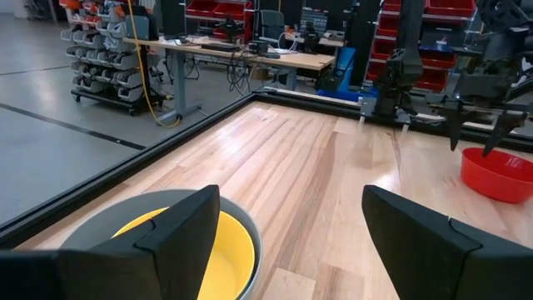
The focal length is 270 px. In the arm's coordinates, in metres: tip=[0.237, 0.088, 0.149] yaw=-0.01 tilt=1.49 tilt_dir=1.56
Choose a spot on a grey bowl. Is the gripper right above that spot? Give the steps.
Grey bowl: pixel (236, 208)
Where the gripper would land: below the image
Gap right in the image ≈ -0.035 m
Gap up in the image ≈ 0.128 m
Image right, in the arm's axes = (cos(yaw), sin(yaw)) = (cos(-0.01), sin(-0.01)) = (1.000, -0.010)
Image up, in the arm's axes = (-sin(yaw), cos(yaw)) = (0.010, 1.000)
Move = gap right · image right + gap up · image up = -0.035 · (1.000, -0.010) + 0.128 · (0.010, 1.000) = (-0.034, 0.128) m
Goal = tip + move = (0.237, 0.088) + (-0.034, 0.128) = (0.203, 0.216) m
Distance to move = √((-0.034)² + 0.128²) = 0.132 m
Lined up (within 0.02 m)? 0.132 ≥ 0.02, so no
